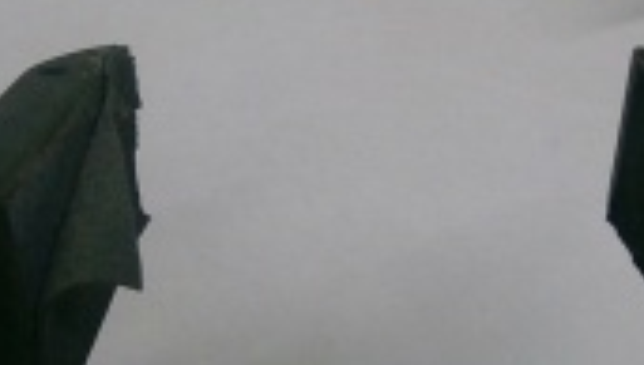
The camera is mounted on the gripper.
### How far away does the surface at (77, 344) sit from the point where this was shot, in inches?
Roughly 3.6 in.

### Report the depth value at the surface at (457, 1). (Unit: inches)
Its depth is about 8.5 in.

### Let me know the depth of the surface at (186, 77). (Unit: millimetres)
Estimated at 186 mm.

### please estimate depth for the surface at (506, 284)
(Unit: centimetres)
Estimated at 16.0 cm.

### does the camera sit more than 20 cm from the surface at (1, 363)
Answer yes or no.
no

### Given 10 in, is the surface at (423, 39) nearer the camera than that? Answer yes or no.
yes

